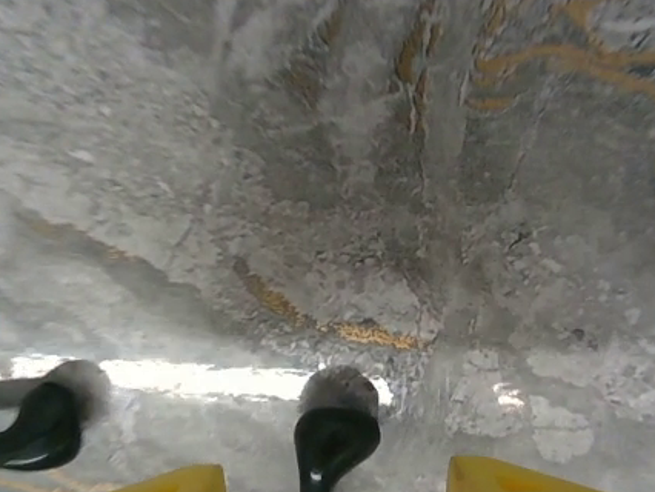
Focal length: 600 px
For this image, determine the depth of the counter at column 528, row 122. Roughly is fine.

10 cm

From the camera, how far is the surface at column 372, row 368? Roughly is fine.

12 cm

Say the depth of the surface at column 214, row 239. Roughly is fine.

11 cm

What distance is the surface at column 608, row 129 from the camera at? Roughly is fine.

10 cm

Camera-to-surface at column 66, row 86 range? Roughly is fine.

10 cm

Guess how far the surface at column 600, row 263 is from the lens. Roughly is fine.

11 cm

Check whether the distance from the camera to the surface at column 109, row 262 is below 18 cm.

yes

